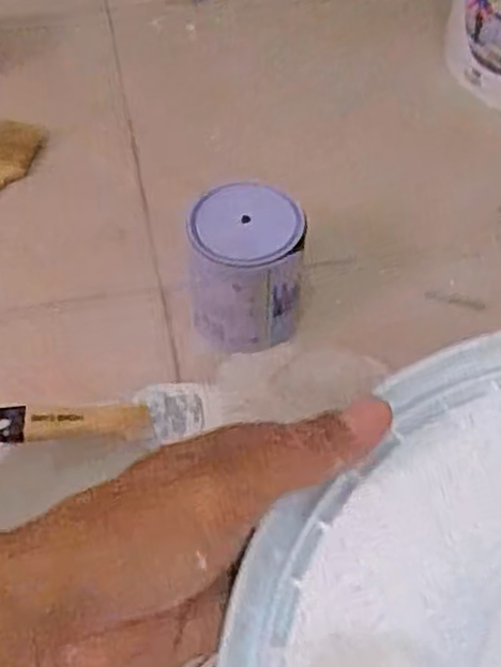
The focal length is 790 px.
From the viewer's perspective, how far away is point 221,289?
69.0 cm

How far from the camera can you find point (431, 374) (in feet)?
1.033

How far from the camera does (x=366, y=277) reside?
1052mm

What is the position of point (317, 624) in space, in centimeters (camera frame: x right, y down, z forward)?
(2.3, 9.9, 26.7)

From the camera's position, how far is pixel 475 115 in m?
0.996

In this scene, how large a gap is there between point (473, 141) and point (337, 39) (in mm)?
274

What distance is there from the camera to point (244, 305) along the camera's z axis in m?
0.703

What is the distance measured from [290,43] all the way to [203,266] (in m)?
0.603

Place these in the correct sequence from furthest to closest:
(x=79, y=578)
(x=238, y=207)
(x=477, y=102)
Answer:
(x=477, y=102), (x=238, y=207), (x=79, y=578)

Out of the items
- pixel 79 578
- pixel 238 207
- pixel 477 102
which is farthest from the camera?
pixel 477 102

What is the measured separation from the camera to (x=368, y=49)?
113.2cm

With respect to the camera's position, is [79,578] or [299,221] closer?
[79,578]

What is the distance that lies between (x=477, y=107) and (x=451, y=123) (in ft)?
0.141

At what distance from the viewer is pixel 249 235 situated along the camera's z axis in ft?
2.259

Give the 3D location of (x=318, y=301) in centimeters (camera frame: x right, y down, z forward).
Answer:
(9.1, -4.2, 107.0)

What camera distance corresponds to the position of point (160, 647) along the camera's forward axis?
268 mm

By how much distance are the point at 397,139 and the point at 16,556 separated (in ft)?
3.073

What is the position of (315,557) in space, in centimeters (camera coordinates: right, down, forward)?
(2.3, 7.9, 27.9)

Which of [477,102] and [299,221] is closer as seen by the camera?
[299,221]

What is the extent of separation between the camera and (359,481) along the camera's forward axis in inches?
11.66

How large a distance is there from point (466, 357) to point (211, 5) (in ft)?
3.133

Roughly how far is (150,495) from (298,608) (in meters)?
0.064
